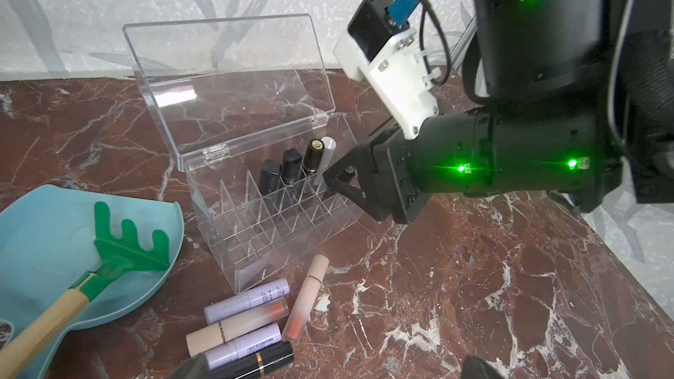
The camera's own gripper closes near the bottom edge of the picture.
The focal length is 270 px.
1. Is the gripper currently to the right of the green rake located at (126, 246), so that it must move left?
Yes
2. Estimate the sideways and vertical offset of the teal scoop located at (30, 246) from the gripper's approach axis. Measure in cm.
Move 27.2 cm left and 4.4 cm down.
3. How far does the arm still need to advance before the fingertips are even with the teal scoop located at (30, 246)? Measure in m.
0.145 m.
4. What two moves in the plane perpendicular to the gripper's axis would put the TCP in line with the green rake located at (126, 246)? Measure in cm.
Move 19.3 cm left and 4.9 cm down.
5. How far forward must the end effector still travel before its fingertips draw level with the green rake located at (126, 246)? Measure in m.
0.154 m ahead.
